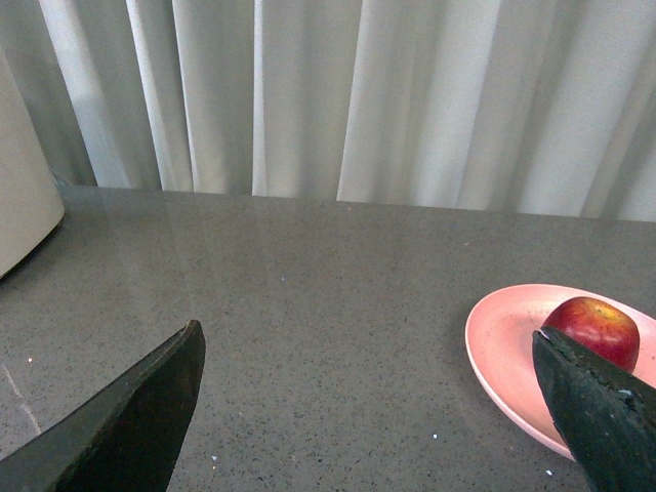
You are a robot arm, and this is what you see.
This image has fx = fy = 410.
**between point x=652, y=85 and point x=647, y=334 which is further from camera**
Point x=652, y=85.

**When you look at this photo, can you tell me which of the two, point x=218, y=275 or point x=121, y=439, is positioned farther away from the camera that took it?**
Point x=218, y=275.

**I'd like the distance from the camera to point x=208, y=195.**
75.9 cm.

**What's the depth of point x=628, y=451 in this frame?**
7.2 cm.

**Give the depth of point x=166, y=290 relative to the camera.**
51.2 cm.

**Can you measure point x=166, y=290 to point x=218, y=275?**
6.7 cm.

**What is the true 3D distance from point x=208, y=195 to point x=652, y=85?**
72.2 cm.

